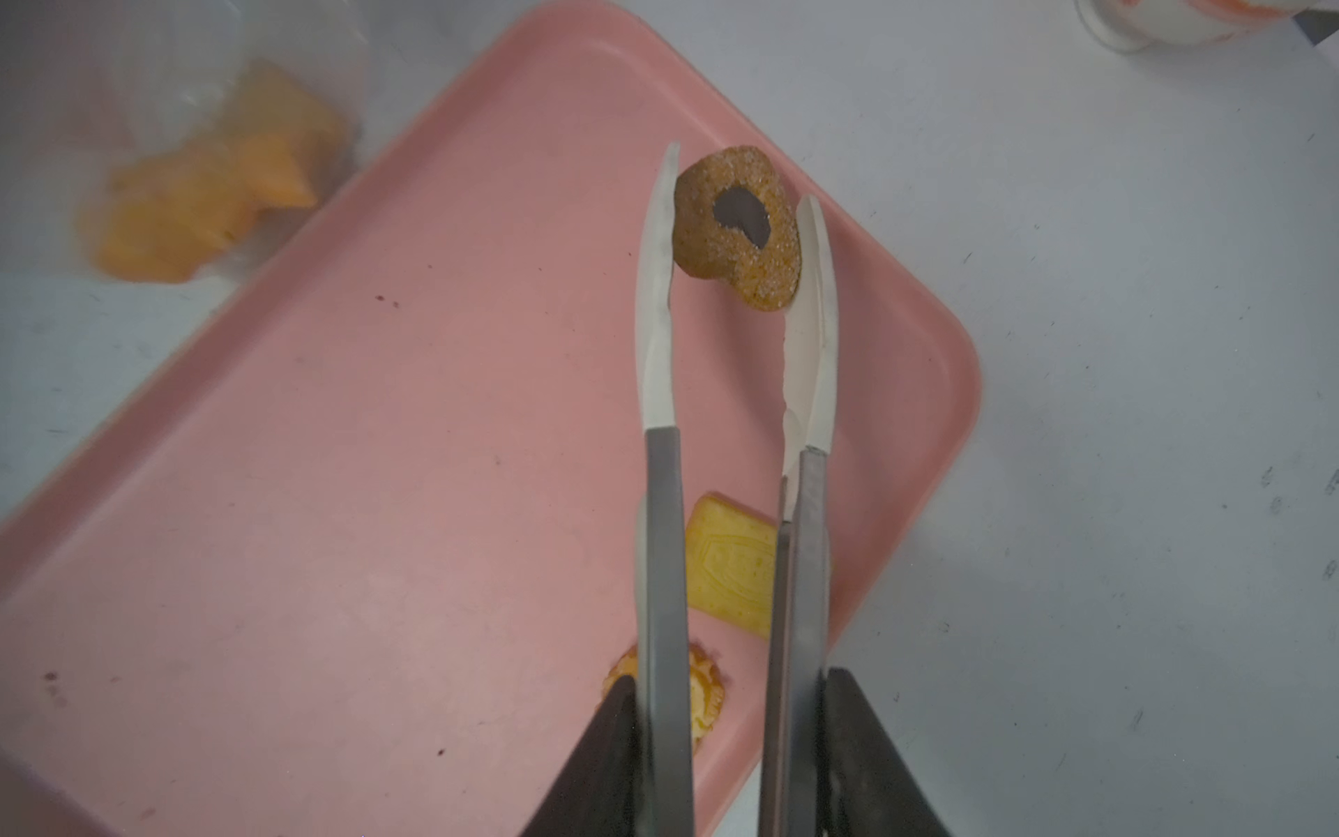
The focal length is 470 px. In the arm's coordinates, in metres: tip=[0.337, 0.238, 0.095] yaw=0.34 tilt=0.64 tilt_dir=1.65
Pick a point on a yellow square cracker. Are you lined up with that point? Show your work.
Yellow square cracker: pixel (731, 566)
Going straight down, the gripper lands at: (720, 706)
Offset right in the picture ≈ 0.019 m
Offset up in the picture ≈ 0.020 m
Picture right, in the arm's axes = (cos(yaw), sin(yaw)) = (cos(0.34), sin(0.34)) = (0.943, 0.333)
Picture up, in the arm's axes = (-sin(yaw), cos(yaw)) = (-0.333, 0.943)
Move = offset right * picture right + offset up * picture up = 0.019 * (0.943, 0.333) + 0.020 * (-0.333, 0.943) = (0.011, 0.025) m
Target = tip + move = (0.337, 0.238) + (0.011, 0.025) = (0.348, 0.263) m
Distance to move = sqrt(0.011^2 + 0.025^2) = 0.027 m
Lined up (within 0.02 m)? 0.027 >= 0.02, so no
